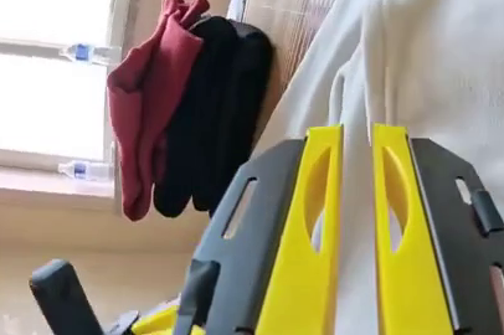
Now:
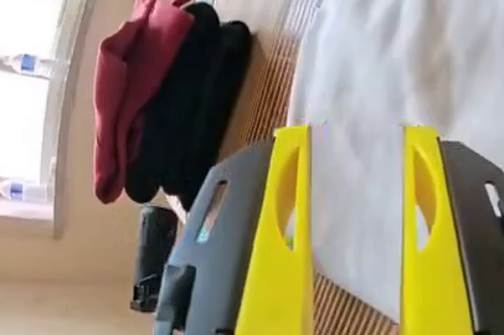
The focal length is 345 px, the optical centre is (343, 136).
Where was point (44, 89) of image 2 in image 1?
[103, 69]
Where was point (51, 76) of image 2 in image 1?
[106, 63]
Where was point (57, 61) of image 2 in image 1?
[111, 48]
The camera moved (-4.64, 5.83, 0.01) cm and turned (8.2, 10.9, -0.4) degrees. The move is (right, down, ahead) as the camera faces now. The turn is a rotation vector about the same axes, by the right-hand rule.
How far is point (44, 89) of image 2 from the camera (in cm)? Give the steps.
Same point in image 1: (103, 69)
Lens distortion: too large to triangulate
Estimated depth ≈ 107.0 cm
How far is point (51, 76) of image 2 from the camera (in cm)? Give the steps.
Same point in image 1: (106, 63)
Lens distortion: too large to triangulate
Estimated depth ≈ 102.5 cm
